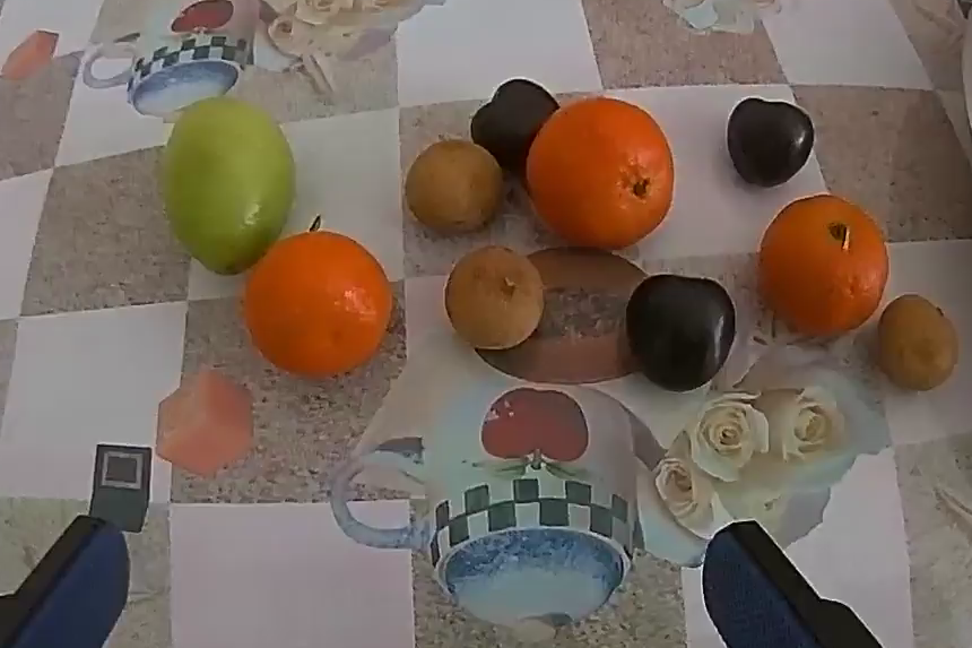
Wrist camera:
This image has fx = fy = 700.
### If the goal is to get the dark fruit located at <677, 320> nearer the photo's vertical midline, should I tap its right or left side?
right

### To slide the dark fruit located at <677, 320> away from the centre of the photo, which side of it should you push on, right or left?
left

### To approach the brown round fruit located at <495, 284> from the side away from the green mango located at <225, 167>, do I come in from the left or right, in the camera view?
right

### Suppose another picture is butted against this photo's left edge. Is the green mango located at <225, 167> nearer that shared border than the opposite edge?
yes

